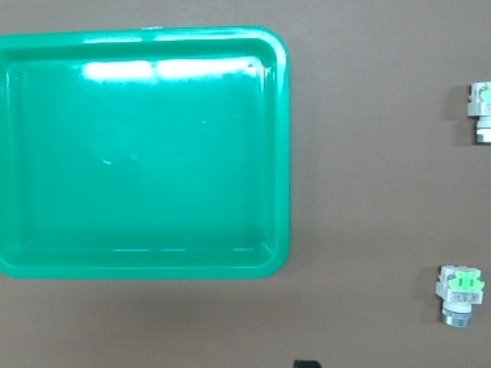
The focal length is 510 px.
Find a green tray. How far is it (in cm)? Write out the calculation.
Position in the image: (135, 146)
Edge pixels: (132, 30), (132, 277)
Size in the image = 277 - 30 = 247 px
Actual size ≈ 26.0 cm
Distance = focal length * actual size / size in the image = 510 * 26.0 / 247 = 53.7 cm
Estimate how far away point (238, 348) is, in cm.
58.3
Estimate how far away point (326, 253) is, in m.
0.56
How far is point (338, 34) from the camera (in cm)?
53.7
